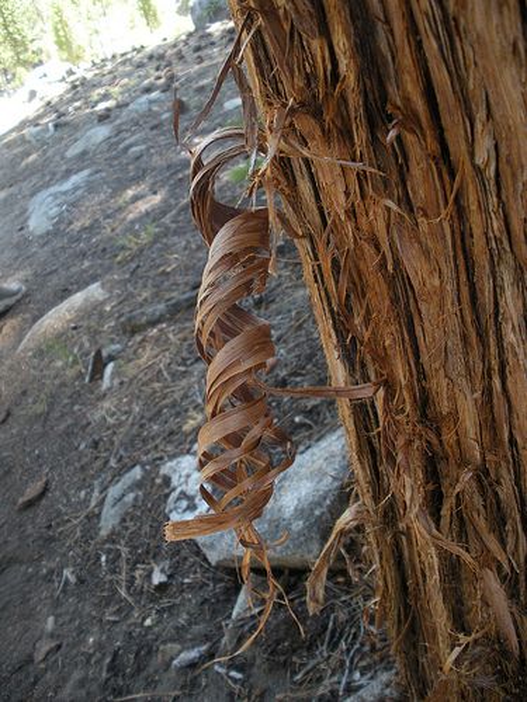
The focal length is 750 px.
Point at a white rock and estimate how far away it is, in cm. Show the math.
Pixel: (285, 508)
Endpoints: (170, 518), (346, 494)
Span in pixels = √((346 - 170)² + (518 - 494)²) = 178 px
Real span ≈ 45.0 cm
Distance from the camera = focal length · real span / span in pixels = 750 · 45.0 / 178 = 189.6 cm
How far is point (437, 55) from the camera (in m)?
0.81
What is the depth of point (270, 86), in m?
0.91
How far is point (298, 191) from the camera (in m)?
0.98
